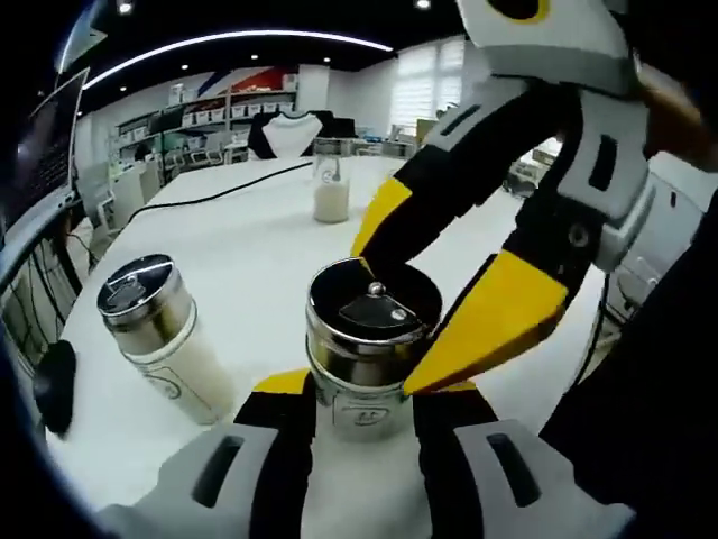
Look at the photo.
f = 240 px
(1) Of pixel (395, 180) and pixel (181, 153), which sits deeper in the scene?
Solution: pixel (181, 153)
(2) Of pixel (292, 79) and pixel (316, 267), which sits deeper in the scene?
Solution: pixel (292, 79)
(3) Of pixel (468, 136) and pixel (202, 273), which sits deeper in the scene?
Solution: pixel (202, 273)
